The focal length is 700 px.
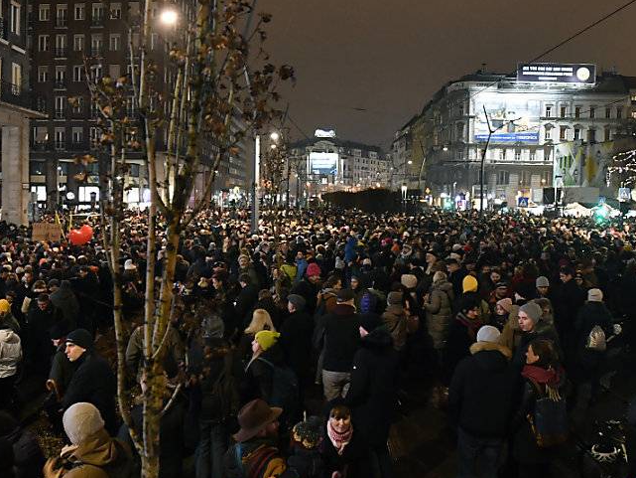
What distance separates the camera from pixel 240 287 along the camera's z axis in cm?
1276

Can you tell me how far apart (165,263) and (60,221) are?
2524cm

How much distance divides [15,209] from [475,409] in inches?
1383

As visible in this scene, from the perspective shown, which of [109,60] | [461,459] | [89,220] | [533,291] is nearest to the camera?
[461,459]

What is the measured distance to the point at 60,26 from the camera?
237ft

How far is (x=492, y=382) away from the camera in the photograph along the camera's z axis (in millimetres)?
5922

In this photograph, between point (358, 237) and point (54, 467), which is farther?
point (358, 237)

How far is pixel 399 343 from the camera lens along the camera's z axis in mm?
9097

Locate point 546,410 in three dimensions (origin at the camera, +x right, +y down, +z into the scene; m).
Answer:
(2.03, 1.53, 6.22)

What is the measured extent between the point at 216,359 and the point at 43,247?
46.7 feet

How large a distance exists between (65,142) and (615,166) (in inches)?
2074

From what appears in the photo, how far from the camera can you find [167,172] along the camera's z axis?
5.16m

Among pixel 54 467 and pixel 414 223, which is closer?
pixel 54 467

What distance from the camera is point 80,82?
71.8 metres

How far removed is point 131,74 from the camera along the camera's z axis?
475 centimetres

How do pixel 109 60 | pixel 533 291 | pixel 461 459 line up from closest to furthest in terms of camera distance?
pixel 461 459
pixel 533 291
pixel 109 60

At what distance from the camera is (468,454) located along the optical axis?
241 inches

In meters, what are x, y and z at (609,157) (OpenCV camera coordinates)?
(23.70, -6.61, 56.68)

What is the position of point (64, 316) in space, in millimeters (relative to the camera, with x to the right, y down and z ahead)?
(-3779, 1156, 10480)

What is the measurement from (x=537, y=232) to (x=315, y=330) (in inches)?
837

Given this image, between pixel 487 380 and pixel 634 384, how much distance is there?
631 centimetres

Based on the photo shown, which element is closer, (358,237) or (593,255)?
(593,255)

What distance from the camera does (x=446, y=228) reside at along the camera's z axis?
99.9 feet
